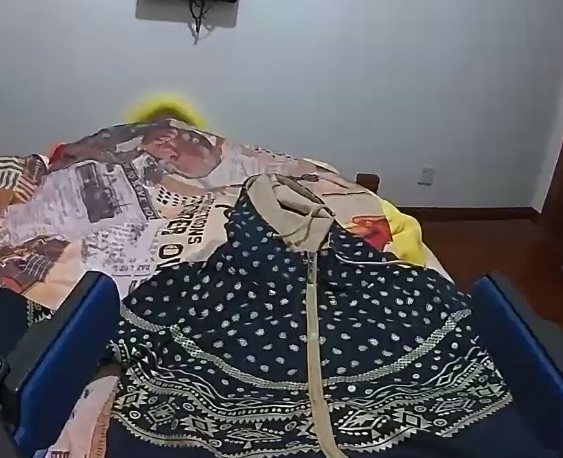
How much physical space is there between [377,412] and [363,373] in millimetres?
99

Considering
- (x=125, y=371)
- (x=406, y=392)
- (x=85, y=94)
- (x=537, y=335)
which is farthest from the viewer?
(x=85, y=94)

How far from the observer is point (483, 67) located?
1837 mm

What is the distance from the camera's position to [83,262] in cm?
63.6

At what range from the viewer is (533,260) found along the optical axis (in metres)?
1.89

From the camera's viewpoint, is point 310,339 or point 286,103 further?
point 286,103

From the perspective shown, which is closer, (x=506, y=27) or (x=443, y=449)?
(x=443, y=449)

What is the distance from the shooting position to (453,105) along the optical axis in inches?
75.36

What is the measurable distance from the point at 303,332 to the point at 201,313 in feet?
0.47

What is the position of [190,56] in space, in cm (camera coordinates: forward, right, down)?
(160.9, -38.4, -69.8)

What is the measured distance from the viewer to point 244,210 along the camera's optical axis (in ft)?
2.41

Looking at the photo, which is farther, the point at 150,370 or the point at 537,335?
the point at 150,370

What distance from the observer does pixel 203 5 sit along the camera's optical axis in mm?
1514

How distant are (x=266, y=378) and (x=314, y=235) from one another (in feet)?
0.93

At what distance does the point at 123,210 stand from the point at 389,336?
1.831ft

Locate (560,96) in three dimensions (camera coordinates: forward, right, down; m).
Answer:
(1.996, 1.639, -0.707)

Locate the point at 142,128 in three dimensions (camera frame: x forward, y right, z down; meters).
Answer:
(1.014, -0.355, -0.245)

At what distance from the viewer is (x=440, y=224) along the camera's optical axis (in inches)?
85.69

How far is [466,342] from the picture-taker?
50.4cm

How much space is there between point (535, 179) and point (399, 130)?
1055mm

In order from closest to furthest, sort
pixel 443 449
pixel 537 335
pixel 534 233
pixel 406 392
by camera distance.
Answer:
pixel 537 335 < pixel 443 449 < pixel 406 392 < pixel 534 233

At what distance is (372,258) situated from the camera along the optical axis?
676 mm

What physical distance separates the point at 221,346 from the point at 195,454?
0.21 metres
